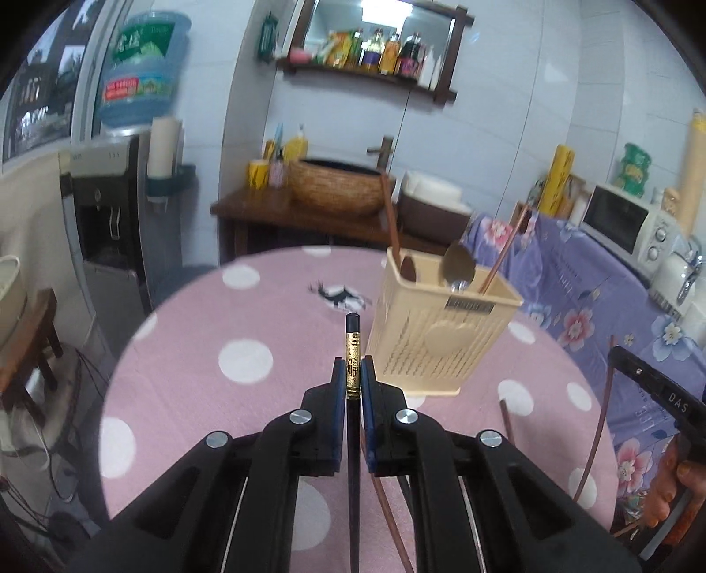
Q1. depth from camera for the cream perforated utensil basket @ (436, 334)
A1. About 254 mm

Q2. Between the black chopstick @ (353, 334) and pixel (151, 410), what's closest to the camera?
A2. The black chopstick @ (353, 334)

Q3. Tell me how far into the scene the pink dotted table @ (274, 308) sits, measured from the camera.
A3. About 401 mm

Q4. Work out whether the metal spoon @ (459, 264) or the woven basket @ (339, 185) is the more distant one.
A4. The woven basket

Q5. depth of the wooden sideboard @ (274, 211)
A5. About 769 mm

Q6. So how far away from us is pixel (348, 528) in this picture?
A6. About 168 mm

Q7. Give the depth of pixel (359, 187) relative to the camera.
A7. About 769 mm

